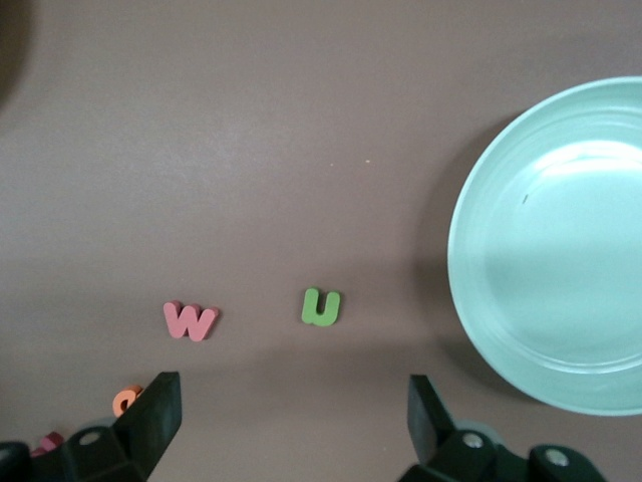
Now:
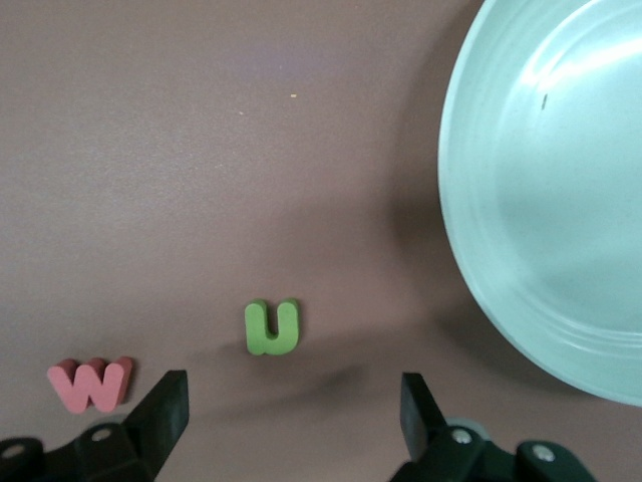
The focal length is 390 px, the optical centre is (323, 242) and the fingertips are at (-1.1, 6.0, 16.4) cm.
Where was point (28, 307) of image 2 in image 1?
[159, 260]
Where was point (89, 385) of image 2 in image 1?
[189, 320]
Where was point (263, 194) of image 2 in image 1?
[333, 218]
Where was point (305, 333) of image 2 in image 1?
[342, 316]
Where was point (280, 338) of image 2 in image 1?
[325, 315]
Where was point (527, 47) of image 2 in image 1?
[520, 163]
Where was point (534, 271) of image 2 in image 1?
[504, 314]
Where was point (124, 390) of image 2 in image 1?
[209, 329]
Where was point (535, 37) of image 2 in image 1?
[526, 158]
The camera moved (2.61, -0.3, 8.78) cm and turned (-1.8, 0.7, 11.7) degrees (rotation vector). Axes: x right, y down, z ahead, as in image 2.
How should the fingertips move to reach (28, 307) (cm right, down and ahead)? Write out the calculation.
Match in image 1: (159, 260)
Lens distortion: small
Without the rotation = (159, 260) rotated by (1.8, -0.7, -11.7) degrees = (160, 281)
Shift in x = 160 - 28 = 132 px
Pixels from centre = 160 - 323 = -163 px
Depth = (focal length × move right - pixels from centre × move ahead) / shift = (390 × 2.61 - (-163) × 8.78) / 132 = (1017.9 - (-1431.14)) / 132 = 2449.04 / 132 = 18.6 cm
Right of the camera ≈ -14.3 cm
Down from the camera ≈ 3.2 cm
Offset = (right, down, depth) - fingertips = (-14.3, 3.2, 18.6) - (-1.1, 6.0, 16.4) = (-13.2, -2.8, 2.2) cm
If I closed now, would that point be between the fingertips? no
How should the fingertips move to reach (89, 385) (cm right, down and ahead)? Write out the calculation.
Match in image 1: (189, 320)
Lens distortion: small
Without the rotation = (189, 320) rotated by (1.8, -0.7, -11.7) degrees = (202, 334)
Shift in x = 202 - 89 = 113 px
Pixels from centre = 202 - 323 = -121 px
Depth = (focal length × move right - pixels from centre × move ahead) / shift = (390 × 2.61 - (-121) × 8.78) / 113 = (1017.9 - (-1062.38)) / 113 = 2080.28 / 113 = 18.4 cm
Right of the camera ≈ -11.2 cm
Down from the camera ≈ 6.8 cm
Offset = (right, down, depth) - fingertips = (-11.2, 6.8, 18.4) - (-1.1, 6.0, 16.4) = (-10.1, 0.8, 2.0) cm
If I closed now, would that point be between the fingertips? no
